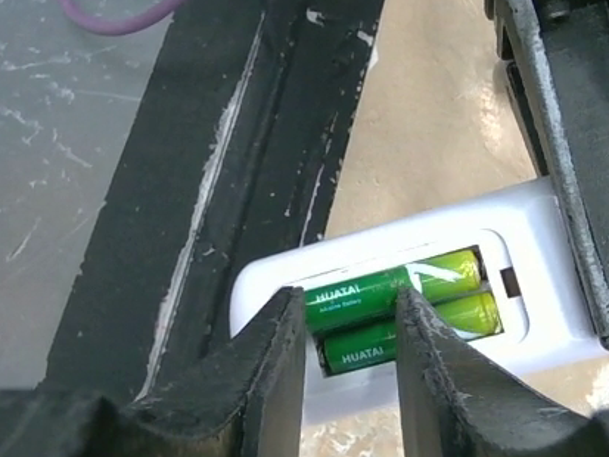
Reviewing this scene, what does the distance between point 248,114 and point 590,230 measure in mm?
221

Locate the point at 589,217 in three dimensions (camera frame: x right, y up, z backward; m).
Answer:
(0.061, 0.002, -0.132)

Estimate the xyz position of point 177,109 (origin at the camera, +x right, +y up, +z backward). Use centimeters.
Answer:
(-6.4, 6.1, -33.0)

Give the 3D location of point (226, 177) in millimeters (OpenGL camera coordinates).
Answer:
(-38, 25, -319)

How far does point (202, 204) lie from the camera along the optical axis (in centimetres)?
31.7

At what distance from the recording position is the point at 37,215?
0.33 meters

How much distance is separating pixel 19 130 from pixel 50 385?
0.422 ft

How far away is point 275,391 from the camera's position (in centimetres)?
8.5

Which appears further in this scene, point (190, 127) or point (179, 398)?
point (190, 127)

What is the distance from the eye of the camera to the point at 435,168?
309mm

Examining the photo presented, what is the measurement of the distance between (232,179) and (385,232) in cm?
17.4

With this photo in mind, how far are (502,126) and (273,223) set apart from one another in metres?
0.12

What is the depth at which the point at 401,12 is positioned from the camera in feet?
1.08

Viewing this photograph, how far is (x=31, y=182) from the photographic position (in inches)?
12.97

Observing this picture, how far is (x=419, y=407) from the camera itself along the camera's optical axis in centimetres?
7.9

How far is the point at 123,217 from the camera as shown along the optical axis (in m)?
0.32

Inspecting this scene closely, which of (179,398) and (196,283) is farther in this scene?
(196,283)

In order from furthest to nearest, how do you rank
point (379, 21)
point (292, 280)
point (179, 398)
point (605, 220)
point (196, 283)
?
1. point (379, 21)
2. point (196, 283)
3. point (292, 280)
4. point (605, 220)
5. point (179, 398)

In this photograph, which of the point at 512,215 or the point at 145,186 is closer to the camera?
the point at 512,215

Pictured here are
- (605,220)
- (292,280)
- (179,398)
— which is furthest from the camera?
(292,280)

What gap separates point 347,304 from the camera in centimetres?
15.0

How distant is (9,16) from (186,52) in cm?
10.1

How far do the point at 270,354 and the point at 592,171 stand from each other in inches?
3.15
